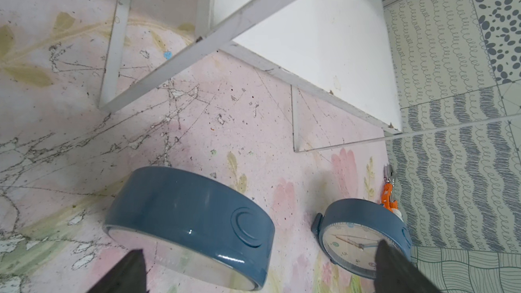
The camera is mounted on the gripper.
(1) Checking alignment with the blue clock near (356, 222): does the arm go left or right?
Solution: right
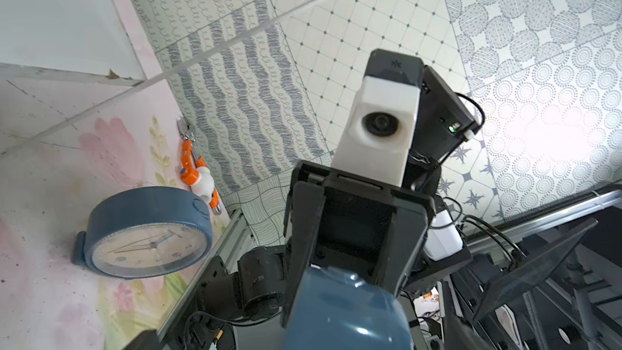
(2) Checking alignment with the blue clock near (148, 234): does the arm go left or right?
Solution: left
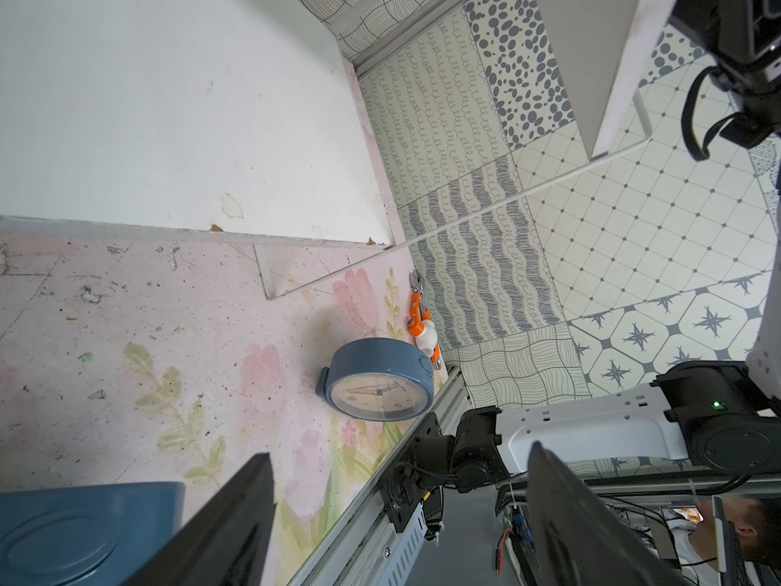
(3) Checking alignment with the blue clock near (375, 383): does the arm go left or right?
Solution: left
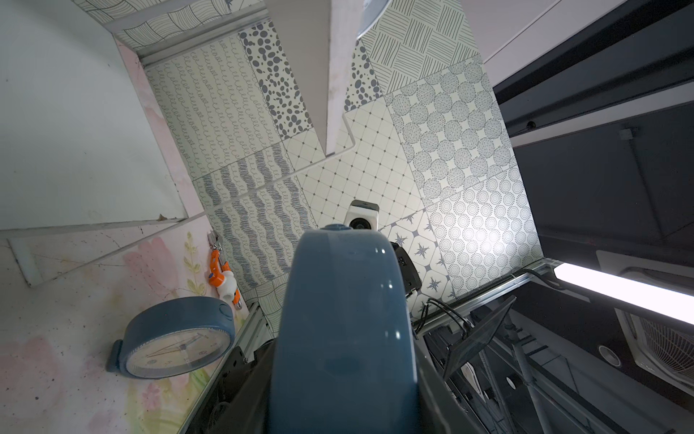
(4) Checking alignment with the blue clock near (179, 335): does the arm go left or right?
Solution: left
